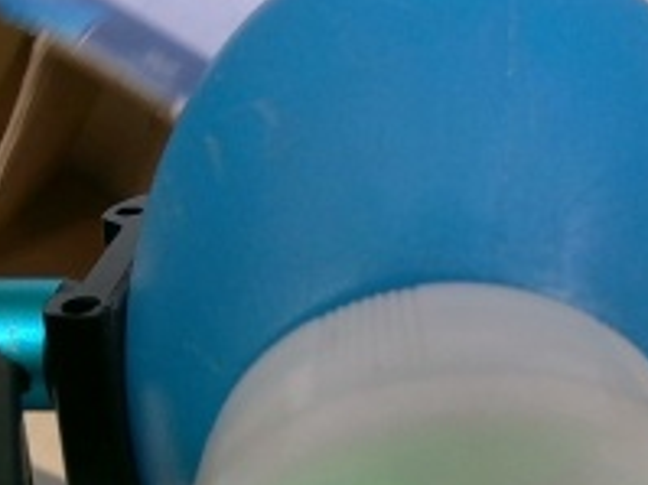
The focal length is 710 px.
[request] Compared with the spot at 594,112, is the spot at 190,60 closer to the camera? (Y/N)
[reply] N
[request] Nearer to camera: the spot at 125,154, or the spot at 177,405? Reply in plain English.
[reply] That would be the spot at 177,405.
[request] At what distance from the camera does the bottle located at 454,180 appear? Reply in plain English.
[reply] Depth: 8.0 cm.
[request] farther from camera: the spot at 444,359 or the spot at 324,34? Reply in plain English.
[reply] The spot at 324,34 sits farther back.
